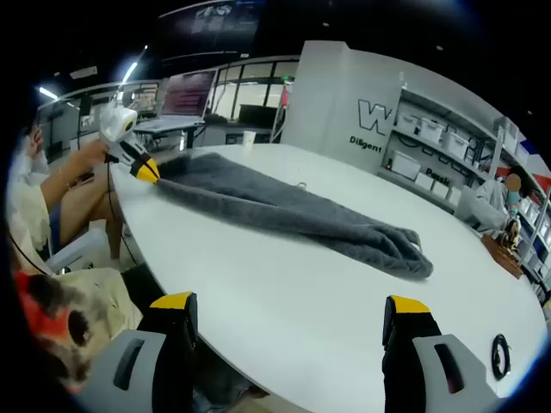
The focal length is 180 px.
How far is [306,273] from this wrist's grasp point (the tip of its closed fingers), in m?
0.110

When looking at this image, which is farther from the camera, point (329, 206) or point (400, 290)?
point (329, 206)

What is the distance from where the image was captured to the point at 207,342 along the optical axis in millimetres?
125

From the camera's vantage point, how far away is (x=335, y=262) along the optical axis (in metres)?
0.264

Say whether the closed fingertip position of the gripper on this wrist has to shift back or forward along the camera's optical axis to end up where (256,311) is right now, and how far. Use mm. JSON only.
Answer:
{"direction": "forward", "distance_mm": 42}

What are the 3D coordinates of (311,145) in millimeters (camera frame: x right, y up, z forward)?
(430, 1103, 2776)

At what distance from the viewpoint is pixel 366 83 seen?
2011 millimetres

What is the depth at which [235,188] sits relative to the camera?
1.301 feet

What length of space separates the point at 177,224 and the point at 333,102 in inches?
112.96

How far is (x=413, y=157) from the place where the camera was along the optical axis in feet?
6.651

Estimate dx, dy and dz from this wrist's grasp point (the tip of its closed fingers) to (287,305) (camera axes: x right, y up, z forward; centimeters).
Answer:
(-0.8, -4.5, 5.5)

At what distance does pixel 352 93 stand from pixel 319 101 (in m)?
0.544

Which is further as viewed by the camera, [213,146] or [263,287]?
[213,146]

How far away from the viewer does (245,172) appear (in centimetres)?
50.8

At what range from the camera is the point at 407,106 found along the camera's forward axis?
177.4 centimetres

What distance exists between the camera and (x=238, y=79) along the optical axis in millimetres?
3543

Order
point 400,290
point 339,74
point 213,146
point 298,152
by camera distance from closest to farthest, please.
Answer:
1. point 400,290
2. point 213,146
3. point 298,152
4. point 339,74

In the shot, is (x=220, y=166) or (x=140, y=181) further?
(x=220, y=166)

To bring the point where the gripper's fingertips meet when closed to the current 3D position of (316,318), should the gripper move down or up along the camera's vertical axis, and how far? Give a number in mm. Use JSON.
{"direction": "down", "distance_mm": 58}

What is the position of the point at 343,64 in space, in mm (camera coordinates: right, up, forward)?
(917, 2359, 2024)

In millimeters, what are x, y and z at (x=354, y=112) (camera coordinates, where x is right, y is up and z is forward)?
(1043, 1528, 2280)

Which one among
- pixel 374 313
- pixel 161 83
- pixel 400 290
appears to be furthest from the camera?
pixel 161 83

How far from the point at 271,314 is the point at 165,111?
956mm

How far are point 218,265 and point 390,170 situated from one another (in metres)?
2.355

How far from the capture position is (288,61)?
2.775 m

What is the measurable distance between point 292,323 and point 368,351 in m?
0.091

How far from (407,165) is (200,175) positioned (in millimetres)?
2313
